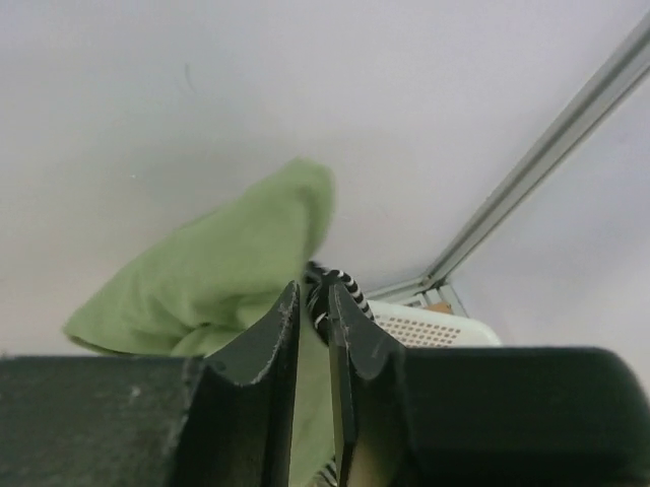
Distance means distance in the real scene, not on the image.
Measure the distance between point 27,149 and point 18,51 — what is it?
2.54 inches

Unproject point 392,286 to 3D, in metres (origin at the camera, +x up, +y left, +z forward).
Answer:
(-0.071, -0.116, 0.695)

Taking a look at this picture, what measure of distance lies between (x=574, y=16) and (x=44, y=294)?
19.44 inches

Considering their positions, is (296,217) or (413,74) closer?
(296,217)

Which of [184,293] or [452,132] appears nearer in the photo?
[184,293]

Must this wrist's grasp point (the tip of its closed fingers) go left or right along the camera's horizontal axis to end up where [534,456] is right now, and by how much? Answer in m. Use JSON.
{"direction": "right", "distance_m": 0.019}

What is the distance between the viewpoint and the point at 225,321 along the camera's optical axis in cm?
18.0

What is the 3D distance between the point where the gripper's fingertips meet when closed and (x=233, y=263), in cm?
4.5

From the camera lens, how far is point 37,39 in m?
0.184

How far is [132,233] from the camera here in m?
0.329

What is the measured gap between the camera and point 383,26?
0.799 ft

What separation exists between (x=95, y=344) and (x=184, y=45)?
159 mm

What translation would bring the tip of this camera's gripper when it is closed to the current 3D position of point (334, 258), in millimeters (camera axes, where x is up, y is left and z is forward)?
(2, -14, 365)

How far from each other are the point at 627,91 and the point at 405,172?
210 mm

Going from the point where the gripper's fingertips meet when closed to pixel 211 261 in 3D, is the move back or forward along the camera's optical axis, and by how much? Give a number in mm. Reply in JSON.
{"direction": "forward", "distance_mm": 25}

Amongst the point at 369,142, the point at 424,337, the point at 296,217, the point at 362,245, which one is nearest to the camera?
the point at 296,217

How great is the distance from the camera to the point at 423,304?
680mm

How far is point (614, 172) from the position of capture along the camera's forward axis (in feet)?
1.284

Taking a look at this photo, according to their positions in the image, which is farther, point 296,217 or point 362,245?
point 362,245

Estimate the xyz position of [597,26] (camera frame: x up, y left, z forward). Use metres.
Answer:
(0.172, -0.213, 0.309)

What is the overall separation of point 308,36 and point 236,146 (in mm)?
93

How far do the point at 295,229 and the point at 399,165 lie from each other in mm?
241

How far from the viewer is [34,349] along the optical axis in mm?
434

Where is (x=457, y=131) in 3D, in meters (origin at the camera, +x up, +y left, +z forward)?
(0.106, -0.122, 0.368)

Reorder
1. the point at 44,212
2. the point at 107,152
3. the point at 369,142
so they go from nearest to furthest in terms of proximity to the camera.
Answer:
the point at 107,152 < the point at 44,212 < the point at 369,142

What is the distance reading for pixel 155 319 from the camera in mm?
182

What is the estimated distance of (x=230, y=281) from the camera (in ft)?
0.565
